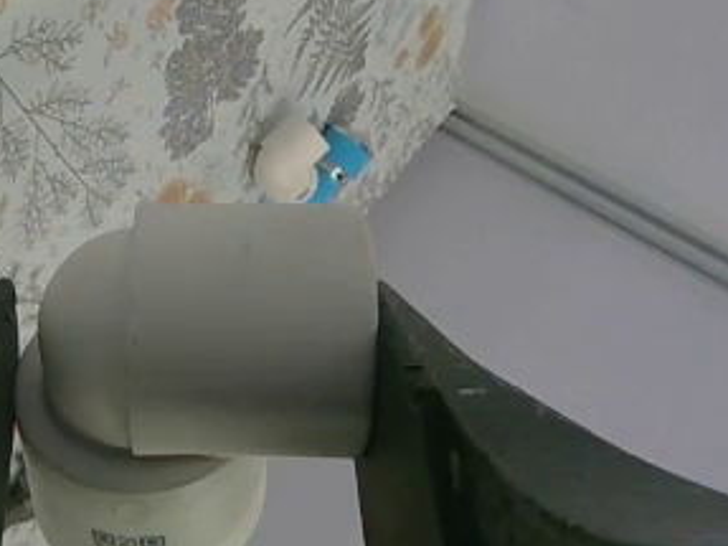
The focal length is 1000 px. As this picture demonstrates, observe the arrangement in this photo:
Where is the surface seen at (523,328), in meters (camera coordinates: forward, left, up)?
(0.937, -0.139, -0.048)

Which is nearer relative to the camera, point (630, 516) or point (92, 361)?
point (630, 516)

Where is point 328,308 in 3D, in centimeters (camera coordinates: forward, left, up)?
(12.6, 0.5, -0.4)

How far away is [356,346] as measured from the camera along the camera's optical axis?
12.6 cm

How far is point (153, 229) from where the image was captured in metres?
0.128

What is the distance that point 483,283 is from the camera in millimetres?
955

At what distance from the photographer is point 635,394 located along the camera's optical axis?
916 millimetres

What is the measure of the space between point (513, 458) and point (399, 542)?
0.117 ft

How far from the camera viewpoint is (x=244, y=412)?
0.126m

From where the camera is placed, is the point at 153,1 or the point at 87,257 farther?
the point at 153,1

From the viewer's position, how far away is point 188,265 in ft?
0.408

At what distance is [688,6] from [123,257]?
69.3 centimetres

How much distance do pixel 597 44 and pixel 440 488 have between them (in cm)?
77.2

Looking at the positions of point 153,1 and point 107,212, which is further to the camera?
point 107,212

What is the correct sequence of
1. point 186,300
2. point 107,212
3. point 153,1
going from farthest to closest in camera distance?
point 107,212, point 153,1, point 186,300

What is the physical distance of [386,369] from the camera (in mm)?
125

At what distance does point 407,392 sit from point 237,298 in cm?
2.5

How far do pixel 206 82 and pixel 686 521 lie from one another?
1.610 feet

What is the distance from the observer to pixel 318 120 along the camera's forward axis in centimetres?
70.3

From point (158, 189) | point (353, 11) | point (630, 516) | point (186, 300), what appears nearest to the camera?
point (630, 516)

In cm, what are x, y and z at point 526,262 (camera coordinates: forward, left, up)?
(96.5, -14.7, 1.1)

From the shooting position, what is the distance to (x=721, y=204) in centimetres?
90.3
